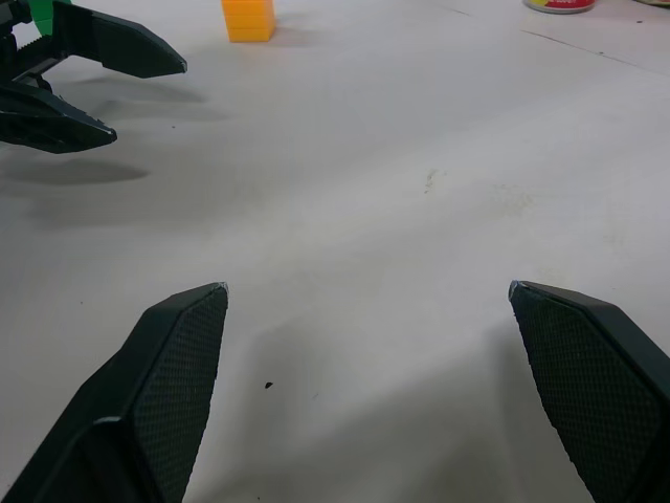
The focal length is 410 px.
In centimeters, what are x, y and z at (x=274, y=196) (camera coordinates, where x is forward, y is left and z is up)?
(18.3, 2.6, 2.5)

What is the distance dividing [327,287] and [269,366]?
0.111ft

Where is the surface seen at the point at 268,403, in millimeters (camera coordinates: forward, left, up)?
(115, 18, -42)

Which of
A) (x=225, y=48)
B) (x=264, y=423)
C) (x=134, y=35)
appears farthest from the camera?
(x=225, y=48)

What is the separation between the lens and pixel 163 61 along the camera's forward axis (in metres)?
0.22

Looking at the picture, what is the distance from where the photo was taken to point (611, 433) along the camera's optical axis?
0.214 feet

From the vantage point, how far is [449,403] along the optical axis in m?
0.11

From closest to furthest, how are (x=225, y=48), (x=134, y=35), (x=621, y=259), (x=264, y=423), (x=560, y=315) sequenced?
(x=560, y=315) → (x=264, y=423) → (x=621, y=259) → (x=134, y=35) → (x=225, y=48)

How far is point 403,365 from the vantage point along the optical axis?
0.395 feet

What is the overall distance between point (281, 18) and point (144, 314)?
0.34 m

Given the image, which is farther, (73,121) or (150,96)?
(150,96)

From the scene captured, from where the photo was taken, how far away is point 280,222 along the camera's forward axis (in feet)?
0.56

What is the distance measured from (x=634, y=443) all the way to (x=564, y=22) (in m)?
0.35

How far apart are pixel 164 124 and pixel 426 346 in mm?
197

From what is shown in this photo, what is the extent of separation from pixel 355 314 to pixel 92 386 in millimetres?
86

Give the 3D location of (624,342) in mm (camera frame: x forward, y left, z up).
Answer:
(66, -47, -14)

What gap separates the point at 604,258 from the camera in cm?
14.4

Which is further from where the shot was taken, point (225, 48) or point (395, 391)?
point (225, 48)

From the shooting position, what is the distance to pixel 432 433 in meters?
0.11

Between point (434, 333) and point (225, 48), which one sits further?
point (225, 48)

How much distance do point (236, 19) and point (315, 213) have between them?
211 millimetres

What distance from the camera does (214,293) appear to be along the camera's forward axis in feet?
0.30

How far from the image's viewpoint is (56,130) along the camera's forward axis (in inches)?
6.68
